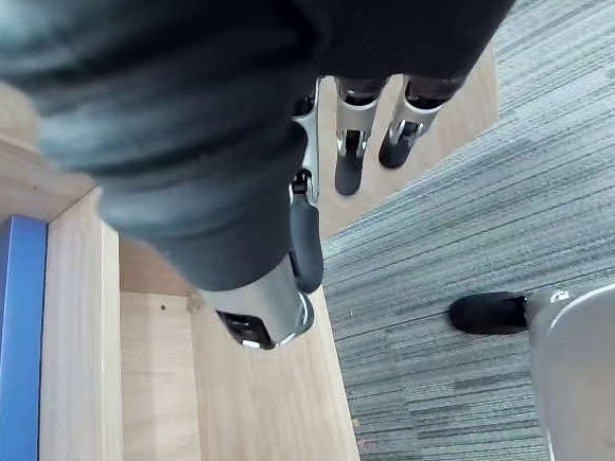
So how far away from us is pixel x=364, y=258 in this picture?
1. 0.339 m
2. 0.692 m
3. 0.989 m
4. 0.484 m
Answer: 2
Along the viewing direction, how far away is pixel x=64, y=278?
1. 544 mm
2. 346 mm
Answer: 2
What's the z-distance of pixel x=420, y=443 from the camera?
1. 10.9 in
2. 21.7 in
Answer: 2
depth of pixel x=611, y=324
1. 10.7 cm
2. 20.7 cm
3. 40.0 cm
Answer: 2
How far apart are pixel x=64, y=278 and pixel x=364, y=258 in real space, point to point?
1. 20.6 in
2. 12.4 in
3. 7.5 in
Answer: 1
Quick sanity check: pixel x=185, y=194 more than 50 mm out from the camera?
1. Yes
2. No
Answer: 1
